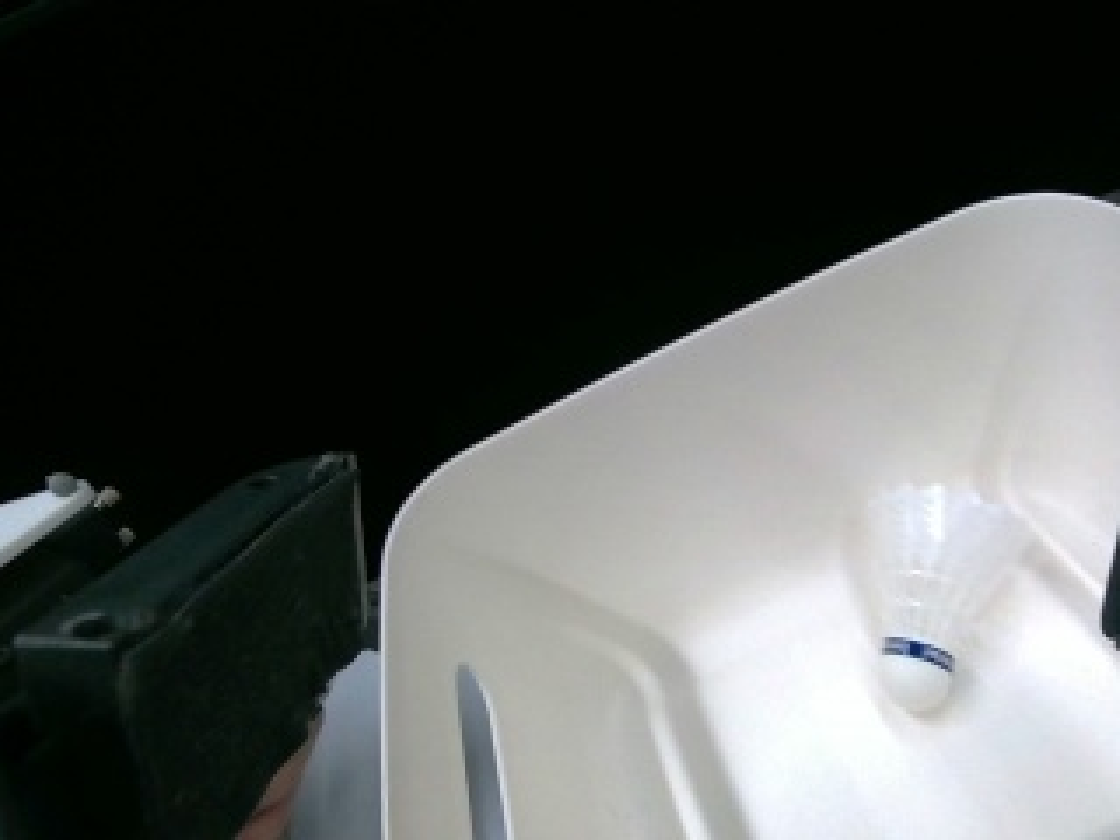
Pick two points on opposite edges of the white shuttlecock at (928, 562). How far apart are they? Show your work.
Physical size ≈ 8.3 cm
Opposite edges: (882, 652), (967, 490)
Size in pixels = √((967 − 882)² + (652 − 490)²) = 183 px
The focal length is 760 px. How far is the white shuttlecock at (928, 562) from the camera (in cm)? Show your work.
Distance from the camera = focal length × physical size / size in pixels = 760 × 8.3 / 183 = 34.5 cm
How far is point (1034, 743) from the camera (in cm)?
27.5
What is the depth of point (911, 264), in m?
0.277
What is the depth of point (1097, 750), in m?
0.266
